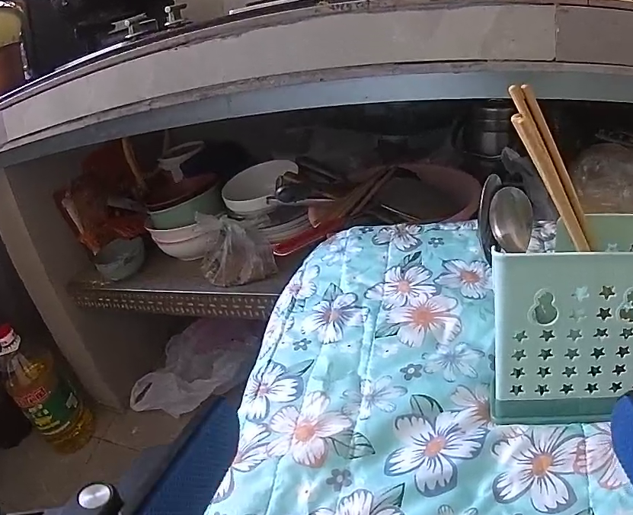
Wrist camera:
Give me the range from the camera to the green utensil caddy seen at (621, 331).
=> It's roughly 10.1 inches from the lens.
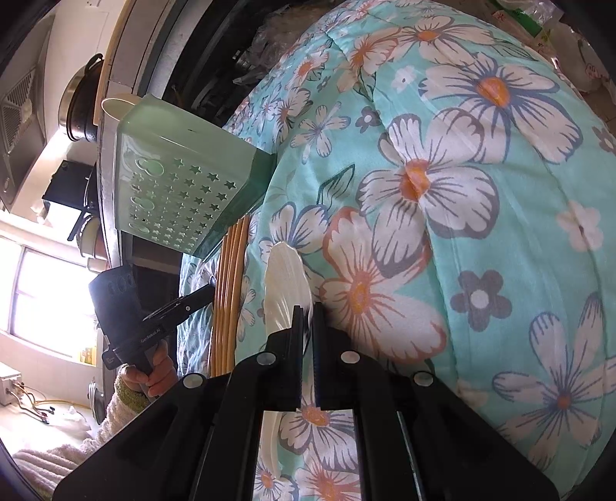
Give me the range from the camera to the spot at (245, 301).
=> It's roughly 7.1 inches from the lens.
